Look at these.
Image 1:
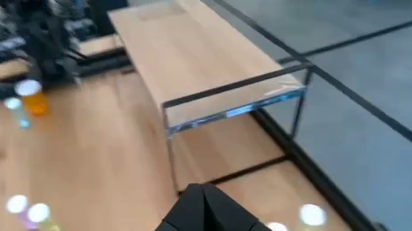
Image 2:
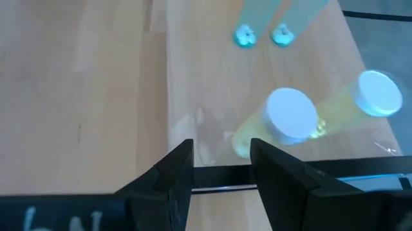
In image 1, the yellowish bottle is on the left.
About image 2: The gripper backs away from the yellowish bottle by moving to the left.
